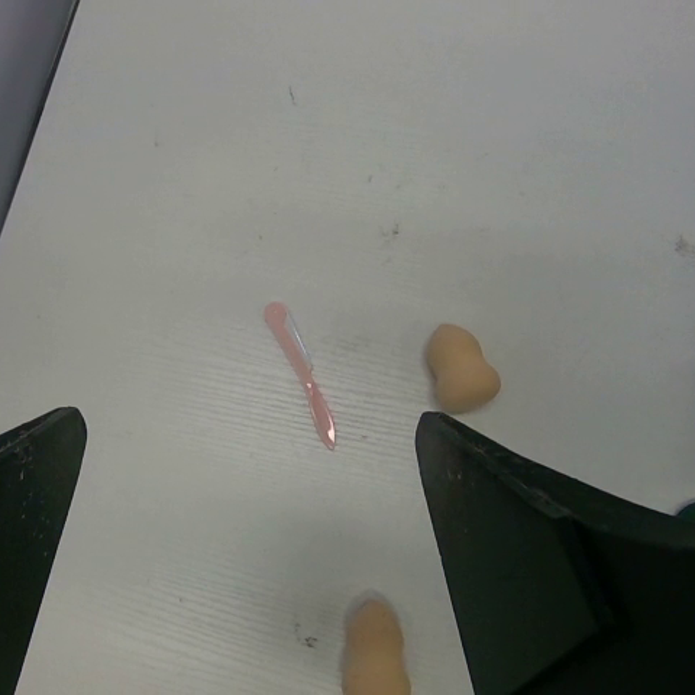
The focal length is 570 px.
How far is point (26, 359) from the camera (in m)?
0.399
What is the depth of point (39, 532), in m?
0.121
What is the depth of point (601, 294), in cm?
37.0
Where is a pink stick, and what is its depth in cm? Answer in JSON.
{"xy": [301, 375], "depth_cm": 37.7}
